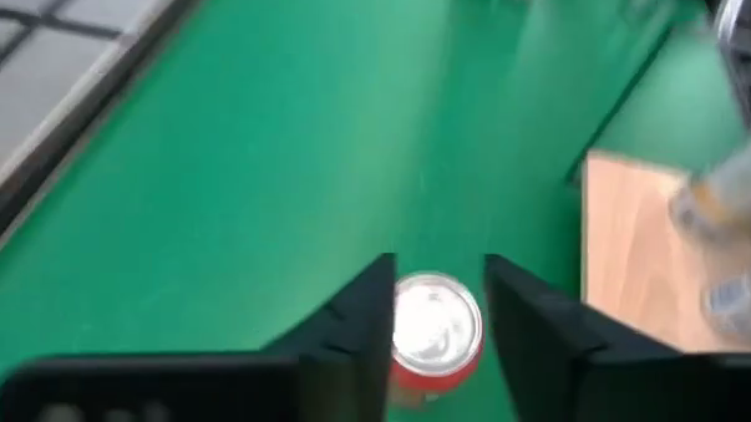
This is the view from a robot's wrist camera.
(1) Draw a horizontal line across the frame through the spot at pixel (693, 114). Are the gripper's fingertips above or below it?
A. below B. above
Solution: A
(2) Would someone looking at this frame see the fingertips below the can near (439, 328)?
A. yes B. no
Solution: B
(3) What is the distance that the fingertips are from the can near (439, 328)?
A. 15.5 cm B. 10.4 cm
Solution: B
